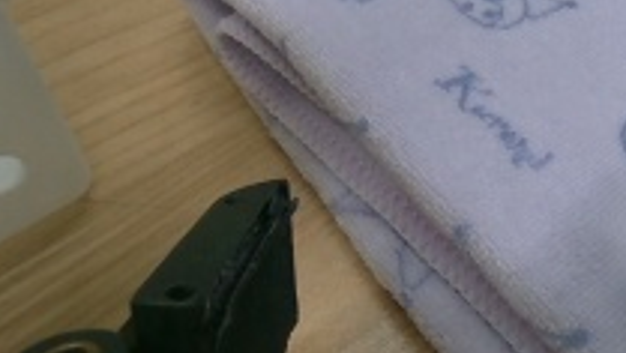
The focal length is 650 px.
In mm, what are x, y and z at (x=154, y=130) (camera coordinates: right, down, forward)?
(-36, -11, 160)

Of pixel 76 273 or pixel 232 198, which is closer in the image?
pixel 232 198

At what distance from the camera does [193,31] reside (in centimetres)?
17.6

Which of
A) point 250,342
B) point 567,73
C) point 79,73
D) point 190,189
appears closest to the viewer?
point 250,342

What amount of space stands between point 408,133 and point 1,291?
8.8cm

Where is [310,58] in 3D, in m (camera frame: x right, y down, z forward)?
(0.000, -0.023, 0.129)

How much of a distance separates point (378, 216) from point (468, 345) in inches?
1.24

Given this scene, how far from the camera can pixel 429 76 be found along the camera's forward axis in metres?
0.127

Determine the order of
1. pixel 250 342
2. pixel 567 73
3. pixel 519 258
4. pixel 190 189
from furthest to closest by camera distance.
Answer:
pixel 190 189
pixel 567 73
pixel 519 258
pixel 250 342

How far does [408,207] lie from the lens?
12.4cm

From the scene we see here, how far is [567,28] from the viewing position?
0.444 feet

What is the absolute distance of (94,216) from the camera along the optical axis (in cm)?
14.9

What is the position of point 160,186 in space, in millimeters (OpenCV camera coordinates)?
(-33, 2, 152)

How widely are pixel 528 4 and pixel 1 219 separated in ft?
0.386

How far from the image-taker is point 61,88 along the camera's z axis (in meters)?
0.168

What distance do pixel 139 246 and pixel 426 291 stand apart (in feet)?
0.203

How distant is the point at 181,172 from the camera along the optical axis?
153mm

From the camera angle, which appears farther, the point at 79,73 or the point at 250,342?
the point at 79,73

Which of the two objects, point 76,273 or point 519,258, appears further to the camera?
point 76,273

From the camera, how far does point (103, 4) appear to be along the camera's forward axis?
0.183 m

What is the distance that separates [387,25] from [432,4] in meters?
0.013

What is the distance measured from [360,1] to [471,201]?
0.169 ft

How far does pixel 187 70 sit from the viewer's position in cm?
16.9
